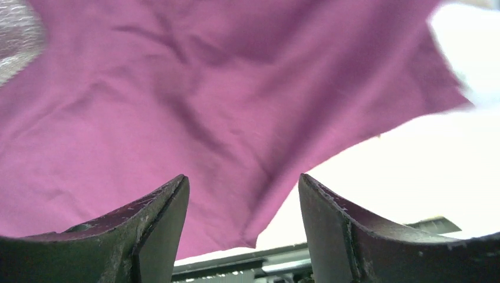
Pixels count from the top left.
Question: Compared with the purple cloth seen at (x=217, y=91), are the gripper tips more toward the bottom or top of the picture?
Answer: bottom

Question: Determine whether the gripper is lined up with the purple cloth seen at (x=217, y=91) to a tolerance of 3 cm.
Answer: no

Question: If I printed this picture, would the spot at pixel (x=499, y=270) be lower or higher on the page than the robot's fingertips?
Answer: lower

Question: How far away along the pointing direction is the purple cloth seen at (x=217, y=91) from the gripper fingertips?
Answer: around 0.135 m

